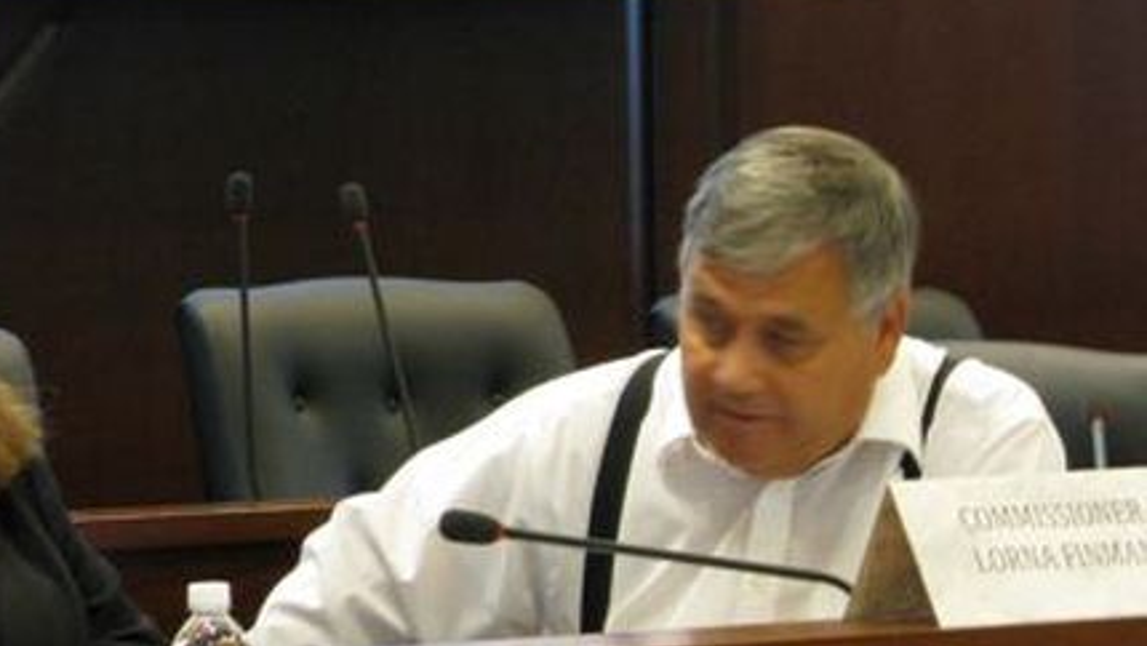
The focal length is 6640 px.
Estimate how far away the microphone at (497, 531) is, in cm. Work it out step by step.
Edge pixels: (436, 523), (850, 583)
Physical span parallel to the image plane ≈ 28.5 cm
Span in pixels = √((850 − 436)² + (583 − 523)²) = 418 px
Distance from the camera = focal length × physical span / span in pixels = 6640 × 28.5 / 418 = 452.7 cm
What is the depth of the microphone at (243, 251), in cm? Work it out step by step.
Edge pixels: (241, 170), (247, 498)
Physical span parallel to the image plane ≈ 38.9 cm
Span in pixels = √((247 − 241)² + (498 − 170)²) = 328 px
Distance from the camera = focal length × physical span / span in pixels = 6640 × 38.9 / 328 = 787.5 cm
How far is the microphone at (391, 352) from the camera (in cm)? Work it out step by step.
Edge pixels: (349, 181), (409, 450)
Physical span parallel to the image plane ≈ 32.3 cm
Span in pixels = √((409 − 349)² + (450 − 181)²) = 276 px
Distance from the camera = focal length × physical span / span in pixels = 6640 × 32.3 / 276 = 777.1 cm
